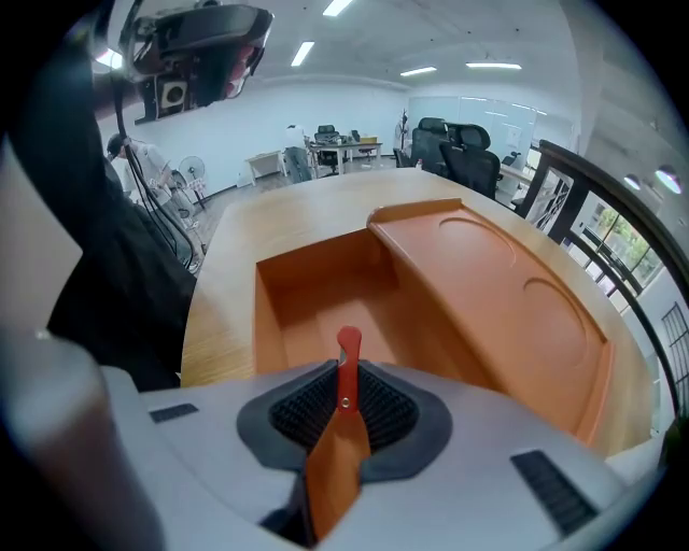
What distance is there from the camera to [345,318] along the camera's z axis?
16.7 centimetres

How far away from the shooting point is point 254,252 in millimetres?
264

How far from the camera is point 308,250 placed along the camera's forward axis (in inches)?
6.58

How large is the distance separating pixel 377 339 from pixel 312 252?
0.111 m

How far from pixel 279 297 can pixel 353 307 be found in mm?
89

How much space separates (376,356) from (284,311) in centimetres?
10.9

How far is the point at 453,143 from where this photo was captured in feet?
2.426

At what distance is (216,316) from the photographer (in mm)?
178

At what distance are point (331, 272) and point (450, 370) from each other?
0.163 meters

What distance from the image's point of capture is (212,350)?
0.149m

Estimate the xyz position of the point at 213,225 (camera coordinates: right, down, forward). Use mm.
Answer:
(-2067, -831, 2029)

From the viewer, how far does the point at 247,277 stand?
0.224 metres

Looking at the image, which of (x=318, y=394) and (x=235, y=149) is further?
(x=235, y=149)

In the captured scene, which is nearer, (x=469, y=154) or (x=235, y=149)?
(x=469, y=154)

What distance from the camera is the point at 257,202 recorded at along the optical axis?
0.441 m

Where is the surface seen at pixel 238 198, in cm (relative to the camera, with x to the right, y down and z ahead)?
(-218.0, -161.7, 270.1)

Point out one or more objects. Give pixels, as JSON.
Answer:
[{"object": "railing", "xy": [568, 206]}]

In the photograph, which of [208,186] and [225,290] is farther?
[208,186]
